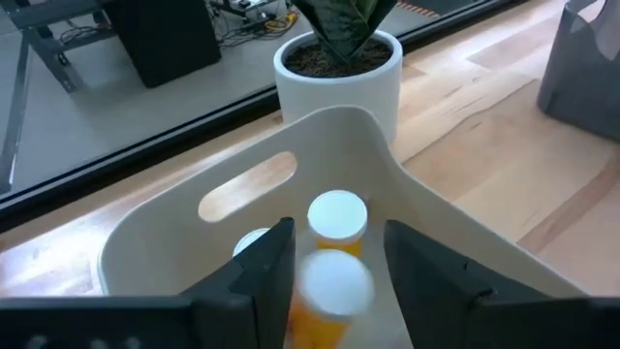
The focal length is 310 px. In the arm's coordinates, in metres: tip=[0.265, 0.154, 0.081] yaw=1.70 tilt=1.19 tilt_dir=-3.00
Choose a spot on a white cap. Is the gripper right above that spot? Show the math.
White cap: pixel (332, 291)
Where the gripper would land: (341, 259)
Offset right in the picture ≈ -0.004 m
Offset up in the picture ≈ -0.013 m
Picture right, in the arm's axes = (cos(yaw), sin(yaw)) = (cos(1.70), sin(1.70)) = (-0.129, 0.992)
Picture up, in the arm's axes = (-sin(yaw), cos(yaw)) = (-0.992, -0.129)
Move = offset right × picture right + offset up × picture up = -0.004 × (-0.129, 0.992) + (-0.013) × (-0.992, -0.129) = (0.013, -0.002) m
Goal = tip + move = (0.265, 0.154) + (0.013, -0.002) = (0.278, 0.152) m
Length of the move = √(0.013² + (-0.002)²) = 0.013 m
Lined up (within 0.02 m)? 0.013 < 0.02, so yes
